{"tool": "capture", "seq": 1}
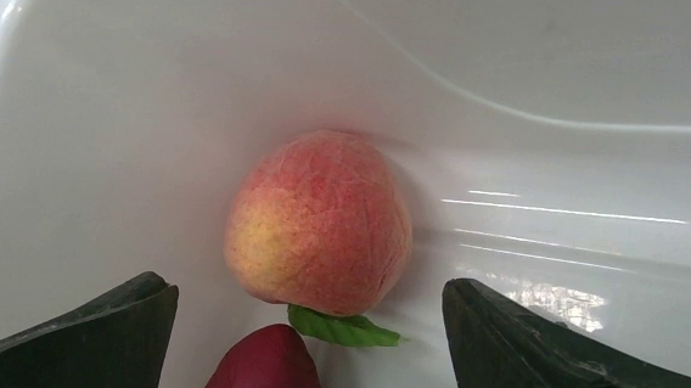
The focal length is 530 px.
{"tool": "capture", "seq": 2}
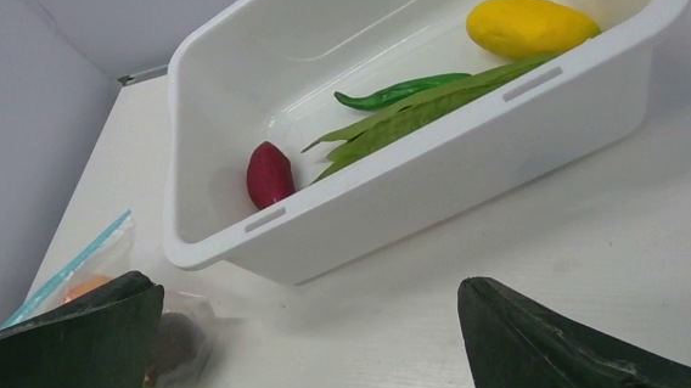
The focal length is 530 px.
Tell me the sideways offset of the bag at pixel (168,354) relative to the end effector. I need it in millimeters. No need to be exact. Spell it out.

One hundred fifty-two millimetres to the left.

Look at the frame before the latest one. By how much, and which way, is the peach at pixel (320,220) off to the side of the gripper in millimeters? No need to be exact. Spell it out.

Four millimetres to the right.

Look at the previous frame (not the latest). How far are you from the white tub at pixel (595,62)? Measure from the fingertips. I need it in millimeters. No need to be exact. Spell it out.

Ninety-four millimetres.

